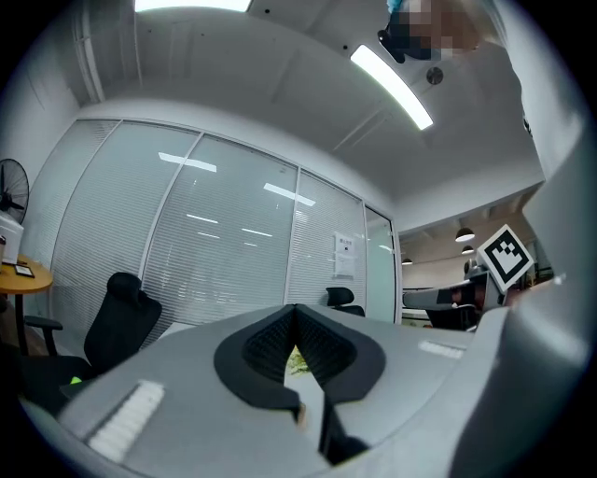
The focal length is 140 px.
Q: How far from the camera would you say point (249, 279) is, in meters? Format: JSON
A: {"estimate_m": 1.017}
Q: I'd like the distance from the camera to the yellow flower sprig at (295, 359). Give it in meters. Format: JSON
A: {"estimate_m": 0.505}
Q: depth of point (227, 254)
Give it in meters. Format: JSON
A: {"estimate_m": 0.981}
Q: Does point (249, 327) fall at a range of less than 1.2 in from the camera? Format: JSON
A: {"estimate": false}
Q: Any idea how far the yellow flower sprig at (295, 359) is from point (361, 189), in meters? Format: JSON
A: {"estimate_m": 2.378}
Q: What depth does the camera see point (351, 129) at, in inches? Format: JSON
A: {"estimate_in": 79.9}
